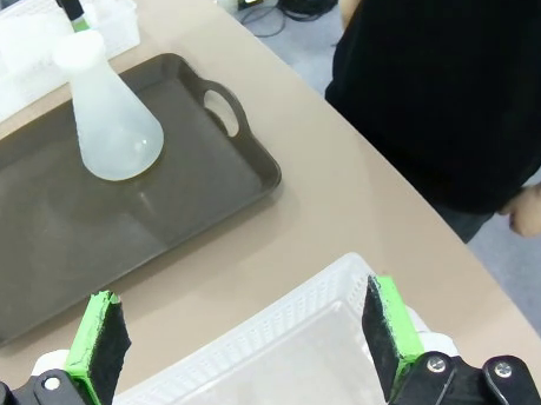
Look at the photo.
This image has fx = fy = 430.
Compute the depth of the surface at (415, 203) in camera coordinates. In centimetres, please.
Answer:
Around 46.4 centimetres
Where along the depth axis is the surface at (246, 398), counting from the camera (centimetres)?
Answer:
Around 36.3 centimetres
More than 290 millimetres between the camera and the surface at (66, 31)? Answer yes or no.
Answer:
Yes
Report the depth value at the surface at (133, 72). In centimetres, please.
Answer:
Around 55.2 centimetres
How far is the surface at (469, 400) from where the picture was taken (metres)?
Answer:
Around 0.085 metres
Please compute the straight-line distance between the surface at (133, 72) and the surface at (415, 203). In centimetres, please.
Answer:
Around 40.6 centimetres
